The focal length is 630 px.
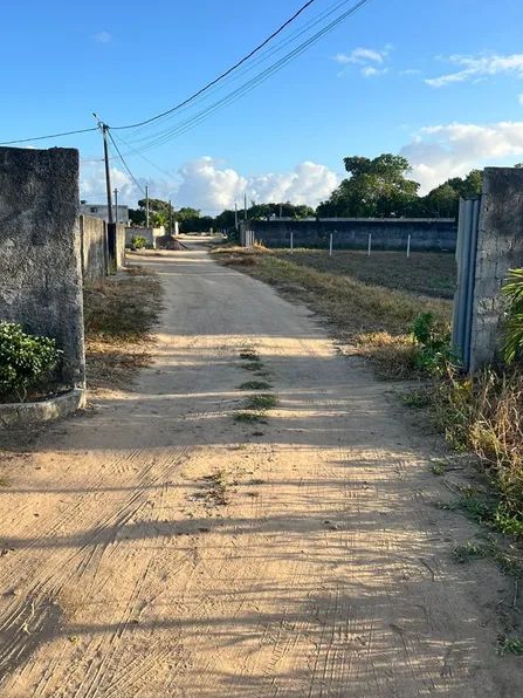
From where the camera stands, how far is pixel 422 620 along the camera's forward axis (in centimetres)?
283

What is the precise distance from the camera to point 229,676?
2.46 m

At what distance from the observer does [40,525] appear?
11.7ft

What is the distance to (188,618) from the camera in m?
2.79

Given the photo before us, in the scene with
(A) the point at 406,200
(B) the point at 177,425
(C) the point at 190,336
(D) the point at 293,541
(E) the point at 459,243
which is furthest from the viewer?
(A) the point at 406,200

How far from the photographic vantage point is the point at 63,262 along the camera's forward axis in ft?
17.9

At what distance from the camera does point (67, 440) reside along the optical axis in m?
4.86

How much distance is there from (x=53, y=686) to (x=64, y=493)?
1.70m

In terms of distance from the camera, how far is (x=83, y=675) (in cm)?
244

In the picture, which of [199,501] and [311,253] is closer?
[199,501]

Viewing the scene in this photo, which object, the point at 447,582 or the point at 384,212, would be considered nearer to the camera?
the point at 447,582

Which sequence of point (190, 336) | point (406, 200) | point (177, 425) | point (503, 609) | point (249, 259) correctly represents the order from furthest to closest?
point (406, 200)
point (249, 259)
point (190, 336)
point (177, 425)
point (503, 609)

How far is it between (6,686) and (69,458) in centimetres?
226

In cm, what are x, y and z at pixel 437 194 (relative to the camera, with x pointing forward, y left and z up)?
(5586, -1573, 1381)

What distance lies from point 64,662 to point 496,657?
68.0 inches

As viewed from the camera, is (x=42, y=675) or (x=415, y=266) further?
(x=415, y=266)

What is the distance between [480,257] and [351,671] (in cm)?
478

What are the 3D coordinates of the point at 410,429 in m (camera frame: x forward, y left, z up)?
(5.34, -1.25, -0.67)

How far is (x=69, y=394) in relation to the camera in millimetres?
5511

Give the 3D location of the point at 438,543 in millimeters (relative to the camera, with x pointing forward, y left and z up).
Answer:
(3471, -961, -1058)

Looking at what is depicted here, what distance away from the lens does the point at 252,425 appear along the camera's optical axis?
531 cm

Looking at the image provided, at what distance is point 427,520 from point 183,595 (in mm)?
1553

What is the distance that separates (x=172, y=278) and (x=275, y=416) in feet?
54.1
